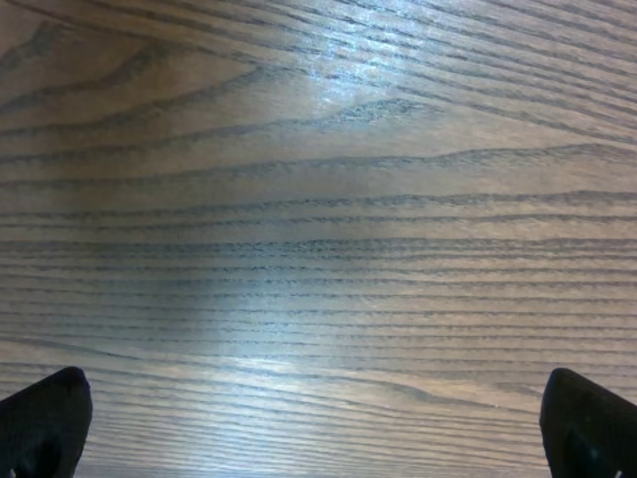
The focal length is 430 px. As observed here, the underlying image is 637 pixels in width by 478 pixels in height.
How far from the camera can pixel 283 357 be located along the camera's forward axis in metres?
0.190

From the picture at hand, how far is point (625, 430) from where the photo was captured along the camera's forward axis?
0.225 feet

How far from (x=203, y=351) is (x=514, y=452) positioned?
17.9cm

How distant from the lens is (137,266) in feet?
0.539

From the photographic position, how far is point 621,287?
19.7 cm

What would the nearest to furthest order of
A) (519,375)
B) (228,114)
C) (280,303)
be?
(228,114) → (280,303) → (519,375)

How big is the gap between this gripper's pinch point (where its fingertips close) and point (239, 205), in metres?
0.083

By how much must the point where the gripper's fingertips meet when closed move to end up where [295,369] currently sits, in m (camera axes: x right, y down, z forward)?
(-0.007, 0.025, 0.099)

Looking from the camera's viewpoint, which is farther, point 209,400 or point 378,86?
point 209,400

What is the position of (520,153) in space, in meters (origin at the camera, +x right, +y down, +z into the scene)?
(0.076, -0.032, 0.164)

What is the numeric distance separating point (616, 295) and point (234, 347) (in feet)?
0.572

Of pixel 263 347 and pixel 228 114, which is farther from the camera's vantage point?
pixel 263 347

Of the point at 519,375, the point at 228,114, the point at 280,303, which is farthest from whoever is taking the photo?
the point at 519,375

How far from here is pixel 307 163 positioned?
0.511 feet

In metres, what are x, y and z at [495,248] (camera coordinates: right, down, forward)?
(0.073, 0.004, 0.180)

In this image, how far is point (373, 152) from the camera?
0.157 m

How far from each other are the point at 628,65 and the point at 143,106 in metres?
0.170

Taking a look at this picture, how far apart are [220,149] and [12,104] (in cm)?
6.7

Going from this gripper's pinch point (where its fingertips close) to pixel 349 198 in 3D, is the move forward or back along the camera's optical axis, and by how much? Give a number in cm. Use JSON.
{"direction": "forward", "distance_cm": 6.8}

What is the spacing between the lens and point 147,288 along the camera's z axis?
169mm

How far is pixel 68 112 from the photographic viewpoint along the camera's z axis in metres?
0.139

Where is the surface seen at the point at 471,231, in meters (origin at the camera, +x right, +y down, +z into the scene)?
(0.062, -0.003, 0.175)

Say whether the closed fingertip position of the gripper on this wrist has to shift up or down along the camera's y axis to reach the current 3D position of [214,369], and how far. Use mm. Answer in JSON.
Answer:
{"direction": "down", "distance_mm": 24}

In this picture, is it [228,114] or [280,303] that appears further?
[280,303]

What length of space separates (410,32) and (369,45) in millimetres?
14

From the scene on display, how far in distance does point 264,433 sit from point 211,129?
0.479ft

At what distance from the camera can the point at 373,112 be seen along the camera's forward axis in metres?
0.151
